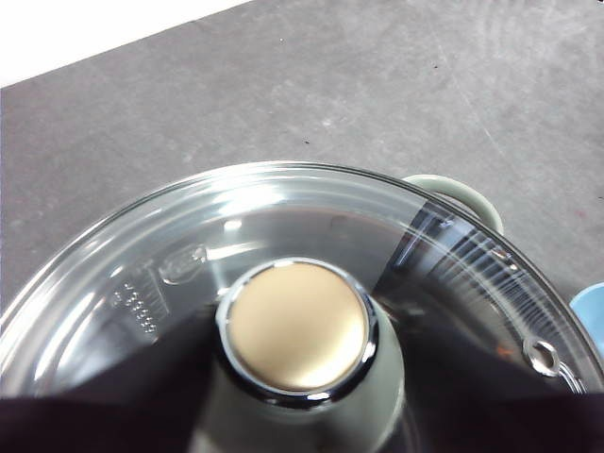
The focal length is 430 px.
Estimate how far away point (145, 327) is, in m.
0.201
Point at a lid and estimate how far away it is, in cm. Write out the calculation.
Position in the image: (156, 264)
Endpoints: (32, 279), (541, 276)
Size in the image = sqrt((541 - 32)^2 + (279 - 276)^2) = 509 px
Real size: about 22.4 cm
Distance = focal length * real size / size in the image = 430 * 22.4 / 509 = 18.9 cm
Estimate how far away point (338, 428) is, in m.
0.114
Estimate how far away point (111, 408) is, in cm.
7.1
